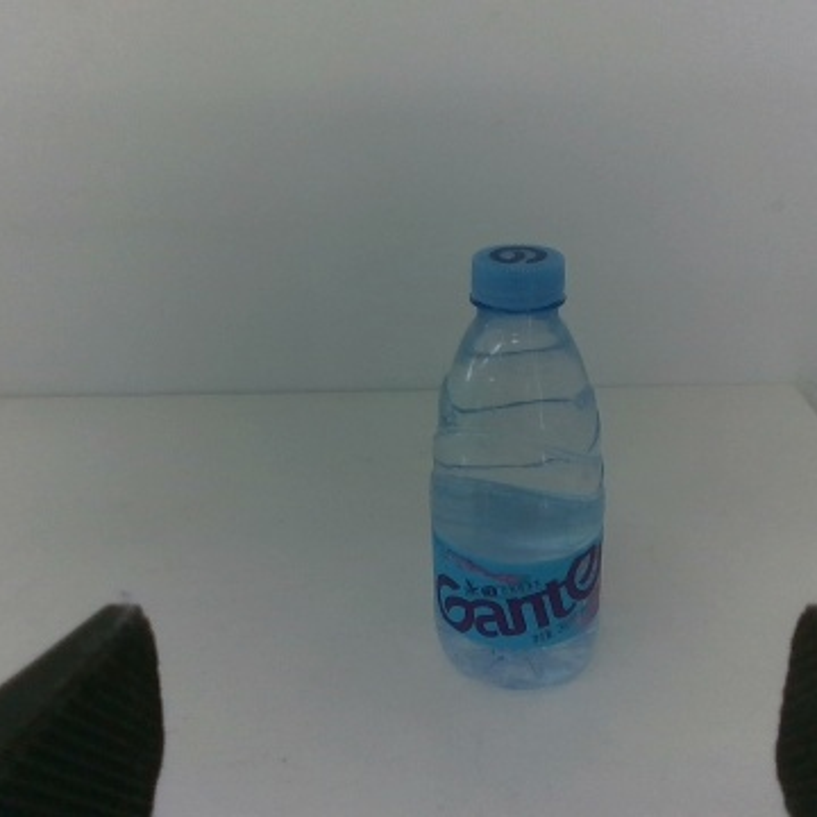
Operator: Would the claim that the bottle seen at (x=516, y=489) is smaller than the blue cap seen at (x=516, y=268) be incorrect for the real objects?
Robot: Yes
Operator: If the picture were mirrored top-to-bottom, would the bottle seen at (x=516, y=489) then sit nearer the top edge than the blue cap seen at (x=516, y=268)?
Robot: Yes
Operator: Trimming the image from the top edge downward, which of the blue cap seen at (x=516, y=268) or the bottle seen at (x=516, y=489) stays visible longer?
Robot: The bottle
